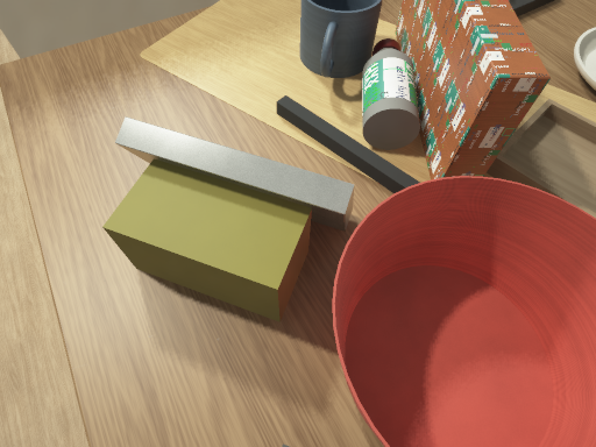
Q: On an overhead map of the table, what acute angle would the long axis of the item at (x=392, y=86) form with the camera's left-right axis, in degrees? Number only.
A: 85
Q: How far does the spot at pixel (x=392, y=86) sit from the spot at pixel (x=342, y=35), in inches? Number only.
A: 3.5
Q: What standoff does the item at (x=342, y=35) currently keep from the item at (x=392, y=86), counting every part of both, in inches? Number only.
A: 0.2
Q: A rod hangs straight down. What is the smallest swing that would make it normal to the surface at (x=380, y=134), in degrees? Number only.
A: 90
